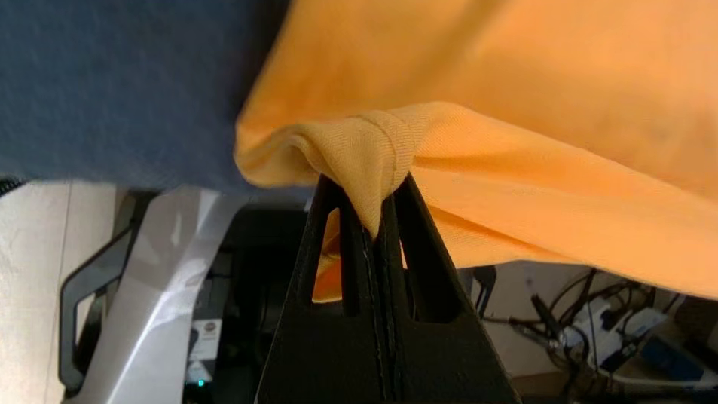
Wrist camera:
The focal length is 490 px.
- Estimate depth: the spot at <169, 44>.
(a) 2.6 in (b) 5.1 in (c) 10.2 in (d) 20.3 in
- (b) 5.1 in
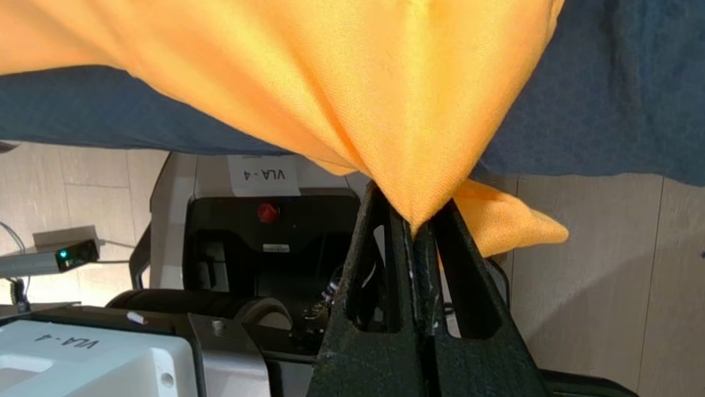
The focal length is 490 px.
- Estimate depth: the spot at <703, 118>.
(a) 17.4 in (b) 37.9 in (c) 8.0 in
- (c) 8.0 in
